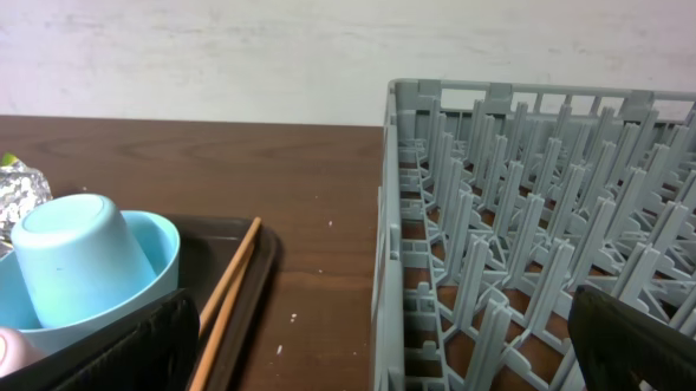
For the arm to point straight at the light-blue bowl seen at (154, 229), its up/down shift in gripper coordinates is 9.5 centimetres down.
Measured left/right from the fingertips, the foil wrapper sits 32.8 centimetres left.
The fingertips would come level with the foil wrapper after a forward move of 24.6 centimetres.
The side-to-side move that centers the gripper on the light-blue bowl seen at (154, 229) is 18.1 centimetres left.
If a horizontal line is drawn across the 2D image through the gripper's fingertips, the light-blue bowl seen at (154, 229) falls above it.
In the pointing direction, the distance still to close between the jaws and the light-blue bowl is 19.3 centimetres.
